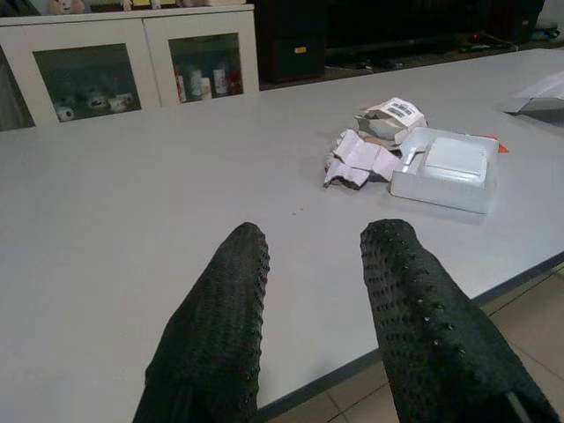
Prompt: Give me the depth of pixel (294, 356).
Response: 0.222 m

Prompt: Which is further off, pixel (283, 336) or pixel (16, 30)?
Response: Pixel (16, 30)

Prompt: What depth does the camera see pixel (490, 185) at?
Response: 0.351 m

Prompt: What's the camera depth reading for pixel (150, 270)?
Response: 0.300 m

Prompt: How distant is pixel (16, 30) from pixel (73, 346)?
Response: 0.998 m

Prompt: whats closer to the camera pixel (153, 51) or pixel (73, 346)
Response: Pixel (73, 346)

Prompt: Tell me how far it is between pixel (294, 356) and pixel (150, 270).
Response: 0.147 m

